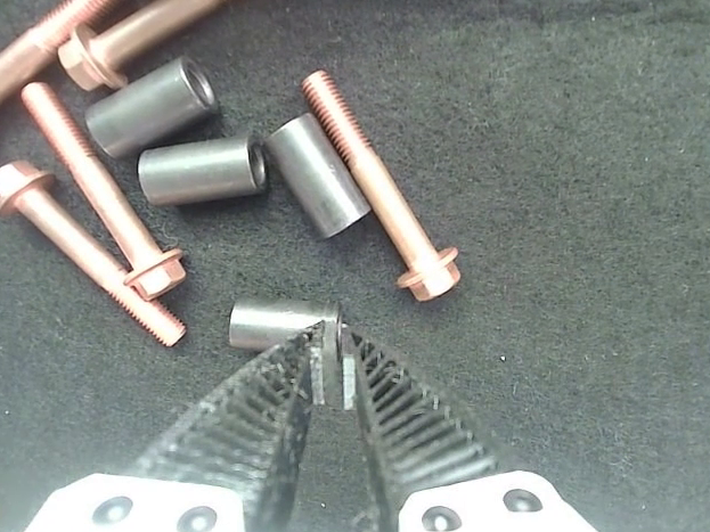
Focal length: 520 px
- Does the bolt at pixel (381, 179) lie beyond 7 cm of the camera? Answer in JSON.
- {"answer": true}
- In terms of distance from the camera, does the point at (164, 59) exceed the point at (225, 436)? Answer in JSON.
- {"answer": true}
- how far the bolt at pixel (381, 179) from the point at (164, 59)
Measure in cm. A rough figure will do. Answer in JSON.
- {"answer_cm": 8}
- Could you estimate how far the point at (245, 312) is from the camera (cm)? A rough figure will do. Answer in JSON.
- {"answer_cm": 17}
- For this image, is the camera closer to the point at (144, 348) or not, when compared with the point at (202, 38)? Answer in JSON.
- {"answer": false}
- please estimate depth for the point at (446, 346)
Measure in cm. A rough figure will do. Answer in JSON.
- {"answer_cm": 18}
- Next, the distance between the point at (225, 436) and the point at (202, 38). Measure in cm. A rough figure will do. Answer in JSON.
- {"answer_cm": 13}
